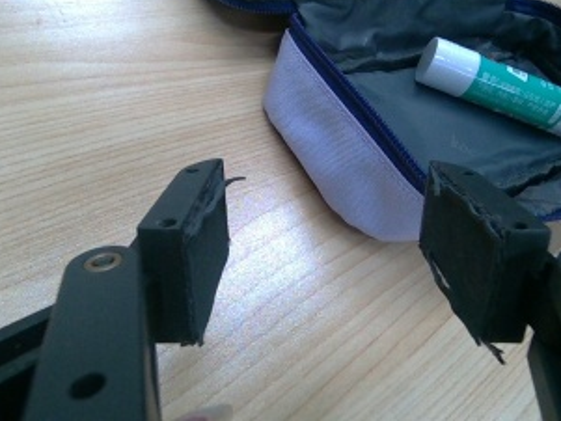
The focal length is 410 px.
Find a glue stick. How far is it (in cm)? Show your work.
Location: (455, 71)
Edges: (496, 110), (513, 67)
Size in the image = sqrt((513 - 496)^2 + (110 - 67)^2) = 46 px
Actual size: about 2.4 cm
Depth = focal length * actual size / size in the image = 410 * 2.4 / 46 = 21.4 cm
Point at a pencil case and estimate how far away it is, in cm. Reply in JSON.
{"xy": [368, 125], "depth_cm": 15.0}
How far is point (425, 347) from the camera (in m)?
0.153
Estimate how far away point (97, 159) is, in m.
0.156
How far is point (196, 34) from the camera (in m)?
0.209
